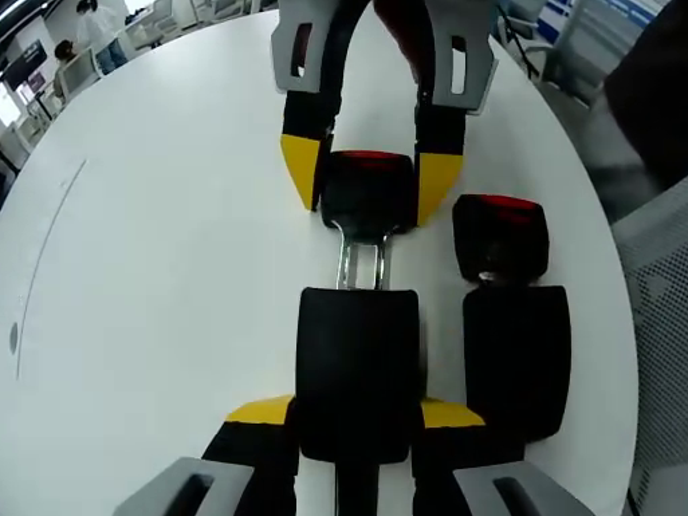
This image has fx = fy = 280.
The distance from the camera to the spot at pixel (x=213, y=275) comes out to 16 centimetres.
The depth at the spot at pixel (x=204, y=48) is 32 centimetres.
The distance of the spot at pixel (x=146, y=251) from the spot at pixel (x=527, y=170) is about 29 centimetres.
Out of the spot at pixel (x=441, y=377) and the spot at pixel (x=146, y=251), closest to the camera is the spot at pixel (x=441, y=377).
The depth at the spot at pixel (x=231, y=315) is 15 centimetres.
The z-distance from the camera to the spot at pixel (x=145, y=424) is 12 centimetres.
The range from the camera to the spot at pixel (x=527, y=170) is 18 centimetres.
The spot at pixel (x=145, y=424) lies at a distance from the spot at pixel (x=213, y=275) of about 11 centimetres.
